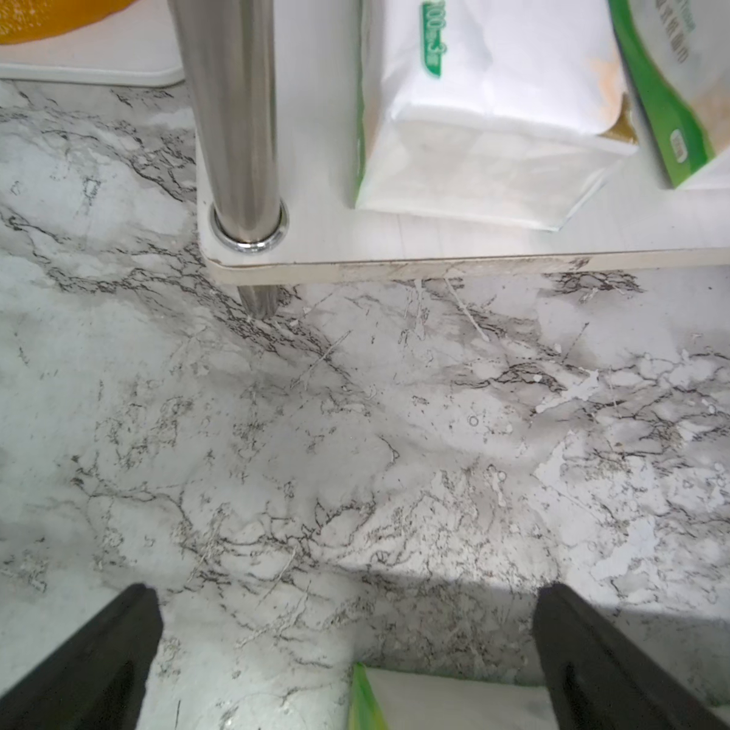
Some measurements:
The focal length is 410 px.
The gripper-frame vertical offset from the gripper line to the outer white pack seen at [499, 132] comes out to 9.3 cm up.
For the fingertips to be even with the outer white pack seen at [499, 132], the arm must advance 8.6 cm.
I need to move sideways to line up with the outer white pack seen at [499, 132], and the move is 5.1 cm right.
